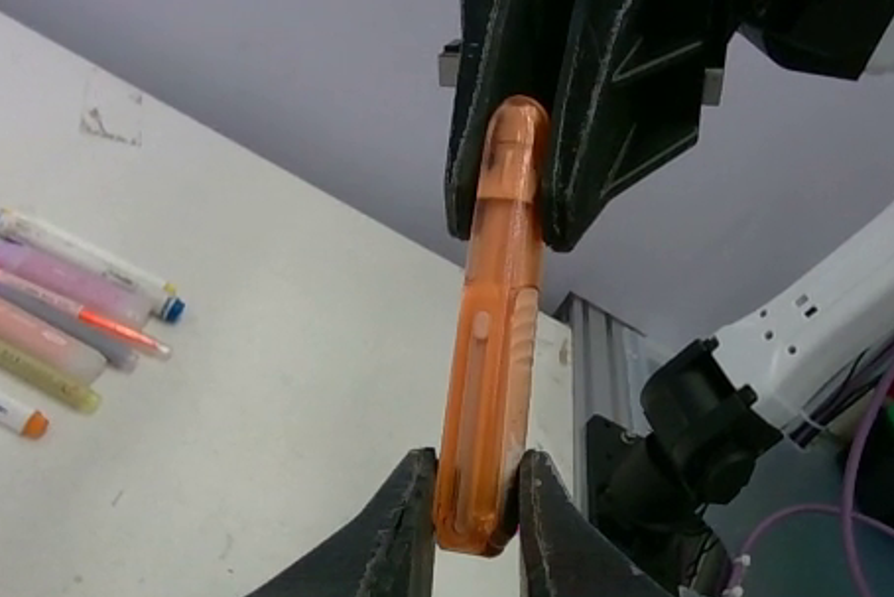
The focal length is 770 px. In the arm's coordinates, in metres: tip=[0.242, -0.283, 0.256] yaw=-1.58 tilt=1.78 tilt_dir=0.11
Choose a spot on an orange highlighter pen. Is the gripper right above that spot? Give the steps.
Orange highlighter pen: at (491, 375)
Going straight down, the gripper lands at: (489, 459)
Offset right in the picture ≈ -0.010 m
Offset up in the picture ≈ -0.003 m
Picture right, in the arm's axes = (cos(yaw), sin(yaw)) = (cos(-1.58), sin(-1.58)) = (-0.009, -1.000)
Picture up, in the arm's axes = (-sin(yaw), cos(yaw)) = (1.000, -0.009)
Move = offset right × picture right + offset up × picture up = -0.010 × (-0.009, -1.000) + (-0.003) × (1.000, -0.009) = (-0.003, 0.010) m
Goal = tip + move = (0.242, -0.283) + (-0.003, 0.010) = (0.239, -0.273) m
Distance to move = √((-0.003)² + 0.010²) = 0.010 m
Lined up (within 0.02 m)? 0.010 < 0.02, so yes
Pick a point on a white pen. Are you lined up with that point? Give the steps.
White pen: at (18, 227)
Going straight down, the gripper lands at: (489, 459)
Offset right in the picture ≈ -0.209 m
Offset up in the picture ≈ 0.310 m
Picture right, in the arm's axes = (cos(yaw), sin(yaw)) = (cos(-1.58), sin(-1.58)) = (-0.009, -1.000)
Picture up, in the arm's axes = (-sin(yaw), cos(yaw)) = (1.000, -0.009)
Move = offset right × picture right + offset up × picture up = -0.209 × (-0.009, -1.000) + 0.310 × (1.000, -0.009) = (0.312, 0.206) m
Goal = tip + move = (0.242, -0.283) + (0.312, 0.206) = (0.554, -0.077) m
Distance to move = √(0.312² + 0.206²) = 0.374 m
Lined up (within 0.02 m)? 0.374 ≥ 0.02, so no
